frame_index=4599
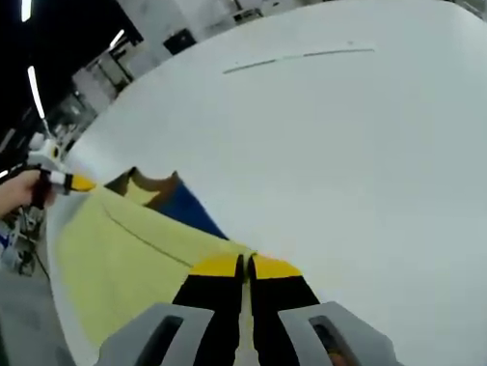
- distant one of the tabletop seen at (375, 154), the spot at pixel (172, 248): the spot at pixel (172, 248)
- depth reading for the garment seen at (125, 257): 17 cm
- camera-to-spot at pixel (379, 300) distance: 8 cm
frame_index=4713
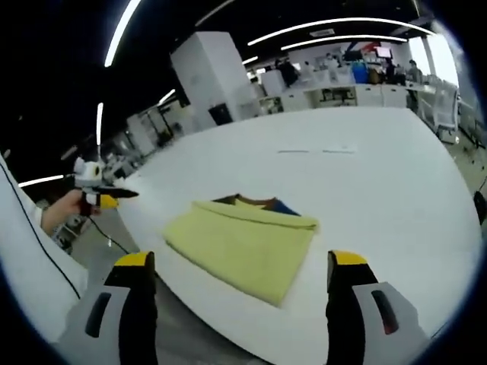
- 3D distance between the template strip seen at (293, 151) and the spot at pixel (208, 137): 89 cm
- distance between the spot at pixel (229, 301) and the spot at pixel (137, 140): 726 cm
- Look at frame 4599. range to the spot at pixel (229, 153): 20 cm
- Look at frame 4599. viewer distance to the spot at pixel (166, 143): 29 cm
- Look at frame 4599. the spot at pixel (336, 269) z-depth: 10 cm
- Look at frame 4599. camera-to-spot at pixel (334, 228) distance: 11 cm
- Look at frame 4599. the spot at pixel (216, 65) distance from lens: 45 cm
